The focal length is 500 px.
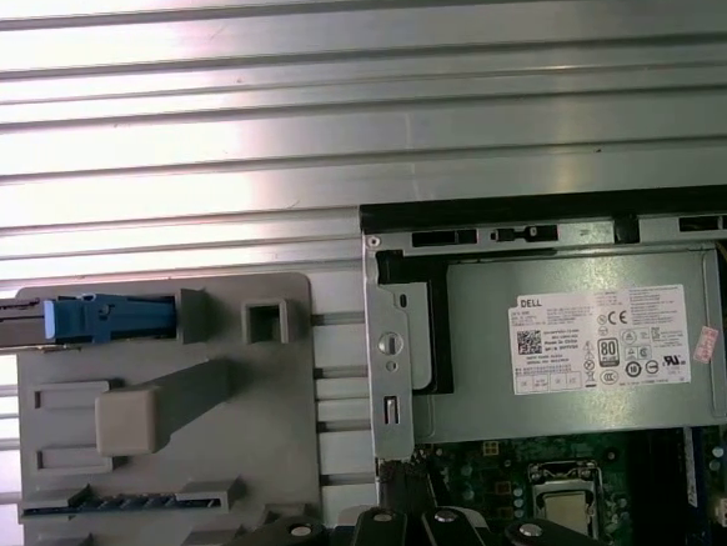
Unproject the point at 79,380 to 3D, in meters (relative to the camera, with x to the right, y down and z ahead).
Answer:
(-0.207, 0.079, 0.360)

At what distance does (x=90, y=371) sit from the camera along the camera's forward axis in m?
0.361

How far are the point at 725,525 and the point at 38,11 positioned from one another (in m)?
0.618

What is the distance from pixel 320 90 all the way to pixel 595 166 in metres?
0.217

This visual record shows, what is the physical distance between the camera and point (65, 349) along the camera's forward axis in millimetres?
361

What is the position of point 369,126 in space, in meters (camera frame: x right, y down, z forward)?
(0.004, -0.111, 0.378)

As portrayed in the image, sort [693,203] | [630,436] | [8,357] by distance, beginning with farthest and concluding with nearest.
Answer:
1. [8,357]
2. [630,436]
3. [693,203]

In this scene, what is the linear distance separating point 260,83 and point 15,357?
0.277 metres

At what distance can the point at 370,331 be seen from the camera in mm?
198

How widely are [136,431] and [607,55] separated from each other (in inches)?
16.03

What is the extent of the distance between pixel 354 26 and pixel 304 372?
265mm

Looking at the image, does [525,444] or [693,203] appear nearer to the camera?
[693,203]

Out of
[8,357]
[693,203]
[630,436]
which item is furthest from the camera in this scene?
[8,357]

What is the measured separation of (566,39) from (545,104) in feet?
0.176

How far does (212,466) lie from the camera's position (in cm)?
35.8

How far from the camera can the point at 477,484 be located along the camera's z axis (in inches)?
13.36

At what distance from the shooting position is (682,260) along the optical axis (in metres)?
0.209

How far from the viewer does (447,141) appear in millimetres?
376

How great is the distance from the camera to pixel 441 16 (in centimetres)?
38.1

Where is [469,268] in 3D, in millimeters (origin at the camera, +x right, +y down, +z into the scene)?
(45, -2, 211)

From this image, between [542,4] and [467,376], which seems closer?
[467,376]

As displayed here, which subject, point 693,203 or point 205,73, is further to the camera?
point 205,73

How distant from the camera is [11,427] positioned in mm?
369
